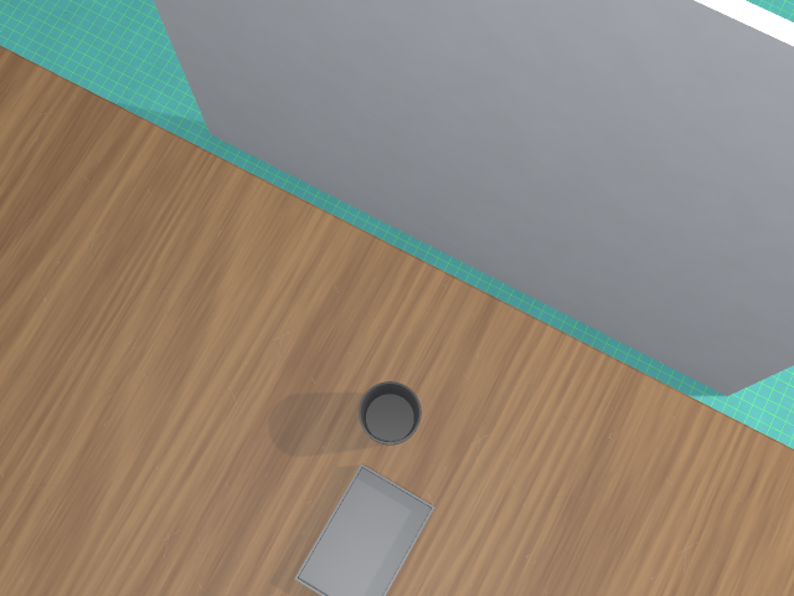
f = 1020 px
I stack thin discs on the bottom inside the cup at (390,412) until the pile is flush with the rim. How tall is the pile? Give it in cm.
3.5 cm

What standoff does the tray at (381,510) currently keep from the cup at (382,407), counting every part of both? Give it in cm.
2.3 cm

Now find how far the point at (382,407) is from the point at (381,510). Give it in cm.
9.0 cm

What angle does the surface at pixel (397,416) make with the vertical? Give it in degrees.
90 deg

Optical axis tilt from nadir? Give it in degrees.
14 deg

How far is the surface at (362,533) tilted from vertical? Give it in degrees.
90 deg

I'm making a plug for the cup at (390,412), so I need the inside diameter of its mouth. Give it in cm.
5.0 cm

